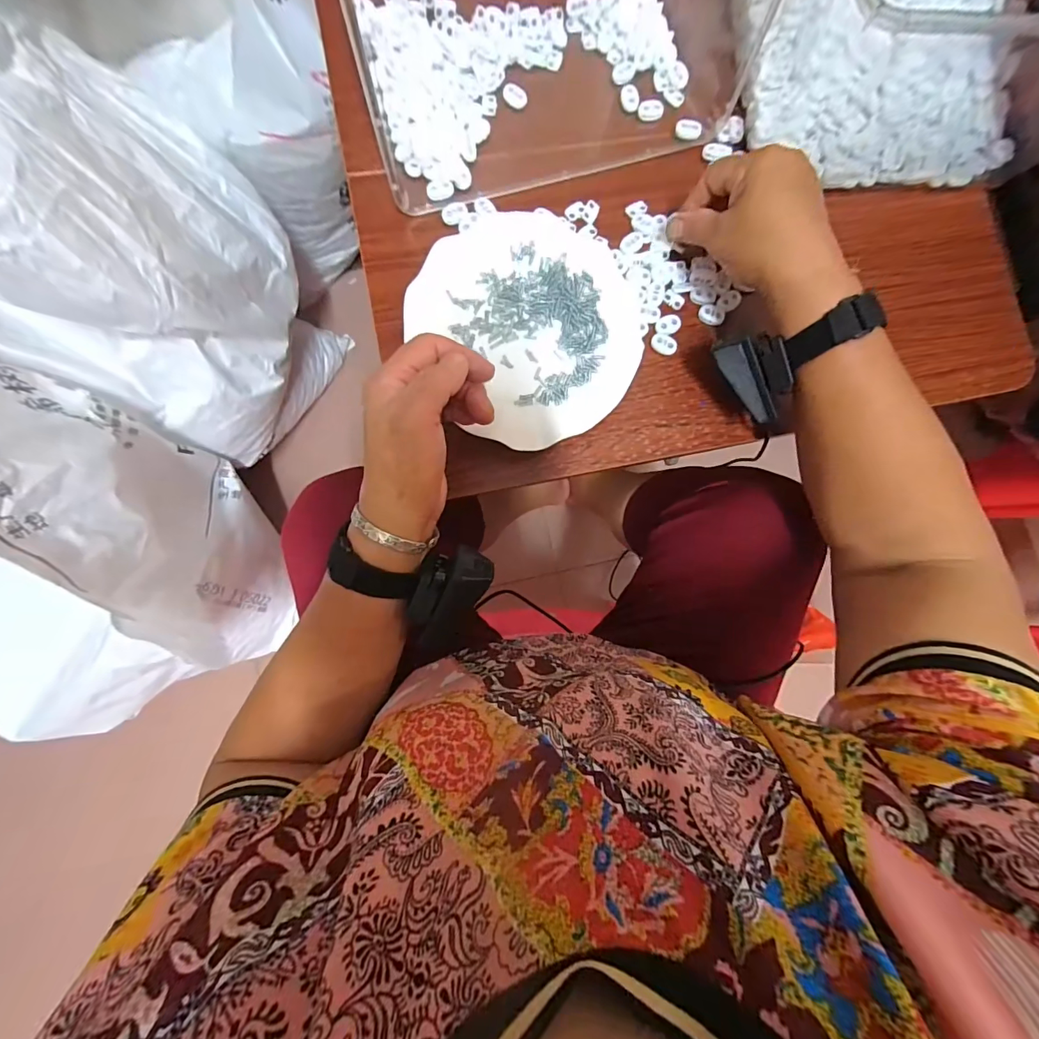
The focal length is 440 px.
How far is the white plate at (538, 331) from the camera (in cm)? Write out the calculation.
Opposite edges: (523, 211), (523, 451)
True size: about 19.5 cm
Size in pixels = 451 - 211 = 240 px
Distance = focal length * true size / size in pixels = 440 * 19.5 / 240 = 35.8 cm
